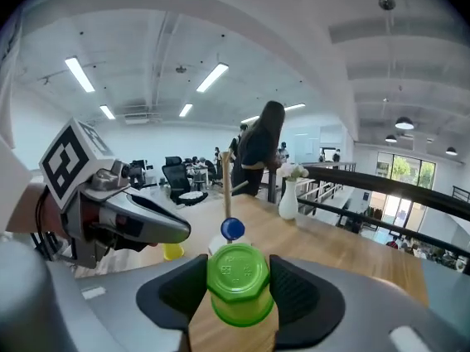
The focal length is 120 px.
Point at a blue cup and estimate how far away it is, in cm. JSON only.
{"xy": [232, 228], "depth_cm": 32.7}
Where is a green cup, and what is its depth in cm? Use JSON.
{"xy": [239, 289], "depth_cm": 7.5}
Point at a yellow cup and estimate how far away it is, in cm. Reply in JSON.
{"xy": [172, 249], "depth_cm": 38.0}
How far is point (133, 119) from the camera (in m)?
3.553
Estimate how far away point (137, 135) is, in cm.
388.9
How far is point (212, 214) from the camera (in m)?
0.720
